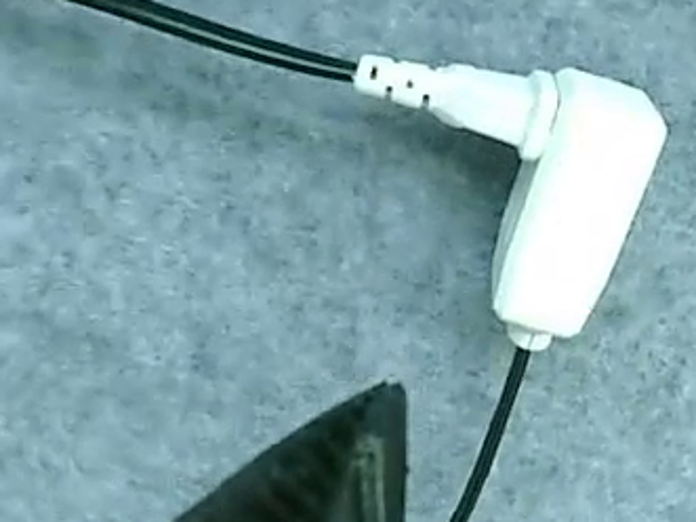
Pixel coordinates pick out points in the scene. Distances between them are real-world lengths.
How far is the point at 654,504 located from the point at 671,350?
40 mm

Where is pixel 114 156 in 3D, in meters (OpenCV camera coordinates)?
(-0.050, -0.023, 0.216)

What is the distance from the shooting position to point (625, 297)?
20.7 cm

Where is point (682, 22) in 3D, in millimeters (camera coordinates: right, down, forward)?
(68, -49, 187)

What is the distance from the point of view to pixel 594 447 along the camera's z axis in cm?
21.9

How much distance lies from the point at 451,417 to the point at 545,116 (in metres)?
0.09

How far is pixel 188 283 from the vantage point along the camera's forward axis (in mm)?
223

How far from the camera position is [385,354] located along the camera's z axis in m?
0.22

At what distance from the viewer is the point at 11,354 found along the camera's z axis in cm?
23.6

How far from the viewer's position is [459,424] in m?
0.22

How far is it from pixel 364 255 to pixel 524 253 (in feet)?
0.16

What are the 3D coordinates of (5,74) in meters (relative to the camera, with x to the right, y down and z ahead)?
(-0.072, -0.040, 0.215)

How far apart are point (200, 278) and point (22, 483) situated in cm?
7.2

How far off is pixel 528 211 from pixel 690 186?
4.7cm

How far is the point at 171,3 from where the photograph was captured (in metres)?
0.20

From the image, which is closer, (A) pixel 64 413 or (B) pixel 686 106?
(B) pixel 686 106

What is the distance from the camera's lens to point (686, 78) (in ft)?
0.62

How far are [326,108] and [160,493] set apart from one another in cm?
10.4

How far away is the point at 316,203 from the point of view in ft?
0.70
